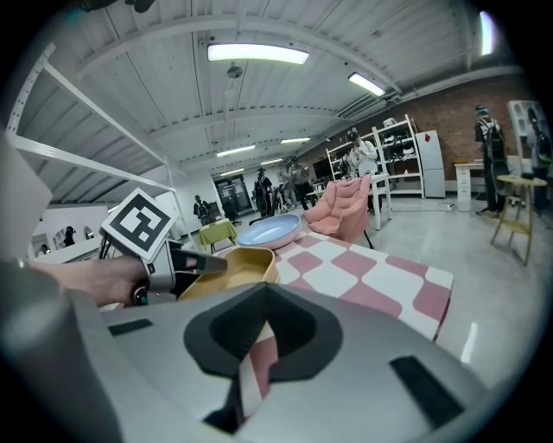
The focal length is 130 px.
**Question:** Depth-wise, pixel (216, 285) or pixel (330, 127): which comes first?
**Answer:** Pixel (216, 285)

**Question:** Pixel (265, 257) is how far from the camera? Round it.
**Answer:** About 22 cm

**Question:** Which is more close to camera, pixel (373, 173) or pixel (168, 243)?
**Answer:** Pixel (168, 243)

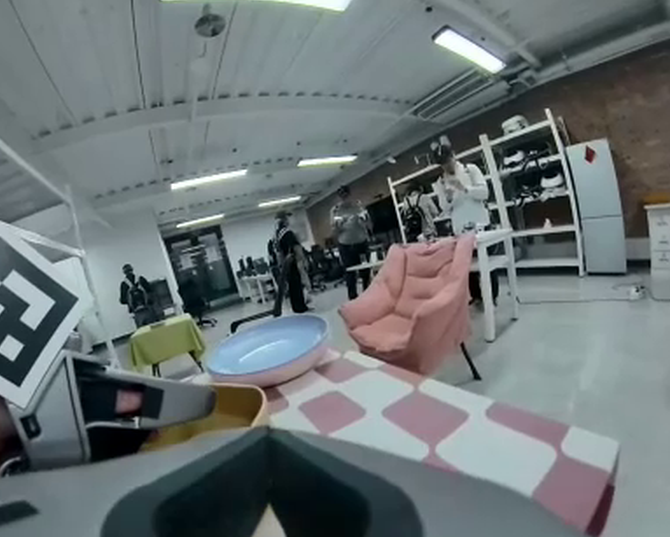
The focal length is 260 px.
**Question:** Depth-wise, pixel (177, 153) or pixel (175, 235): which comes first?
**Answer:** Pixel (177, 153)

**Question:** Pixel (382, 375) is how far from the camera? Round it.
**Answer:** About 37 cm

**Question:** Which is more close to camera, pixel (385, 72) or pixel (448, 154)?
**Answer:** Pixel (448, 154)

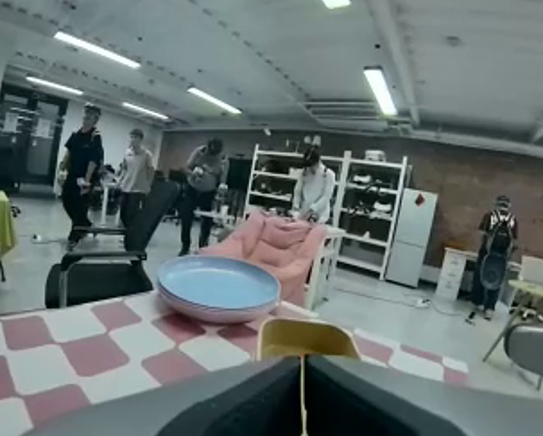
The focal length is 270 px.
**Question:** Depth-wise, pixel (230, 18) or pixel (330, 4): which comes first?
**Answer:** Pixel (330, 4)

**Question:** Pixel (393, 160) is how far from the camera? Round it.
**Answer:** About 441 cm

**Question:** Which is more close to camera, pixel (364, 17) or pixel (253, 196)?
**Answer:** Pixel (364, 17)

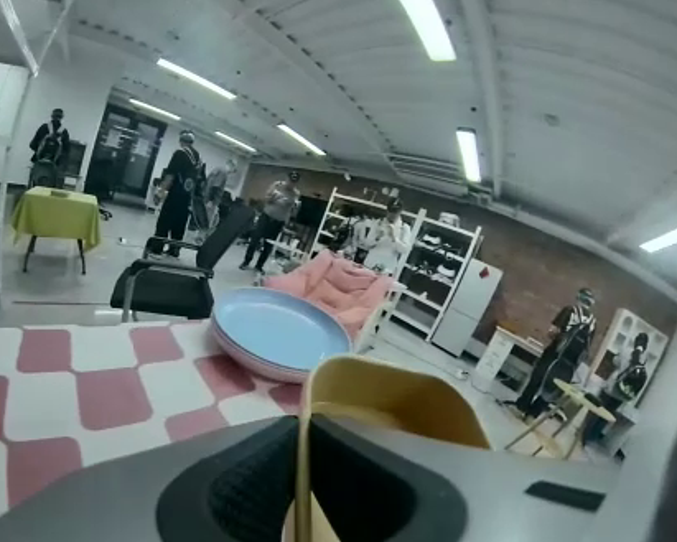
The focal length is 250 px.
**Question:** Depth-wise, pixel (117, 129) or pixel (132, 292): which comes first?
**Answer:** Pixel (132, 292)

**Question:** Pixel (326, 214) is how far from the camera? Round it.
**Answer:** About 532 cm

**Question:** Which is more close to camera, pixel (378, 289) or pixel (287, 66)?
**Answer:** Pixel (378, 289)

